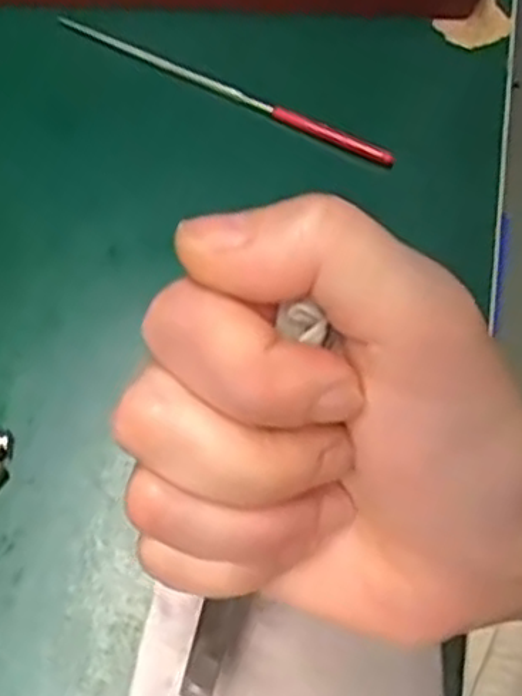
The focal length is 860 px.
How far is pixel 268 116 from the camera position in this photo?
1.033 feet

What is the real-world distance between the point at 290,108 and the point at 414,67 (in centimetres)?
5.2

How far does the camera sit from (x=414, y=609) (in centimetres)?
17.9

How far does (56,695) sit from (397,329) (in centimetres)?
15.2

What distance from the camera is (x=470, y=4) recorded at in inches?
12.97

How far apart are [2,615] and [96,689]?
34mm

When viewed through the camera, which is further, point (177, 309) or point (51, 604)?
point (51, 604)

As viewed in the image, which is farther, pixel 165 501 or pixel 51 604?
pixel 51 604

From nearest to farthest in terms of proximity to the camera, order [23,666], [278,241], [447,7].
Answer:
[278,241] → [23,666] → [447,7]

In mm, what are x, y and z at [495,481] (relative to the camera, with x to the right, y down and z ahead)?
(42, 24, 159)

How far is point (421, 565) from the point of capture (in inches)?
6.80

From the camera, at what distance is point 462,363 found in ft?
0.50

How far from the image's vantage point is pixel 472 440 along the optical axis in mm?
155

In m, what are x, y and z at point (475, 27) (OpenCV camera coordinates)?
(0.081, -0.122, 0.337)

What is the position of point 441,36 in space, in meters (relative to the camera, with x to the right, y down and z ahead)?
(0.068, -0.118, 0.336)

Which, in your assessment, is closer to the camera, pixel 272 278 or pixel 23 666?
pixel 272 278

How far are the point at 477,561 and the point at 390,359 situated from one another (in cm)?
4.7

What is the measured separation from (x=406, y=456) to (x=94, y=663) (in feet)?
0.42

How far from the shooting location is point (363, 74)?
320mm

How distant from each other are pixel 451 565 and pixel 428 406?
0.121 feet

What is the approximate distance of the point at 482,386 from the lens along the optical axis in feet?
0.51

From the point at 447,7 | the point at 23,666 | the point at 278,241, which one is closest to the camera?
the point at 278,241

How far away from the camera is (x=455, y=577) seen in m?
0.17
